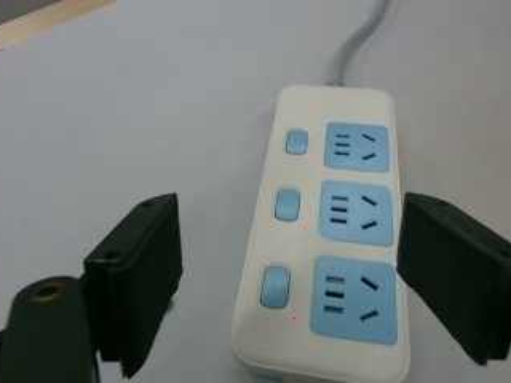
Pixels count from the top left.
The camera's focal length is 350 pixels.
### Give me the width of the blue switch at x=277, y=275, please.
roughly 1.1 cm

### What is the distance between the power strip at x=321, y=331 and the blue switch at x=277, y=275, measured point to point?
roughly 2.9 cm

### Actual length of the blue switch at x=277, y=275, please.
roughly 1.8 cm

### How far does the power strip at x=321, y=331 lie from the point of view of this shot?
roughly 13.8 cm

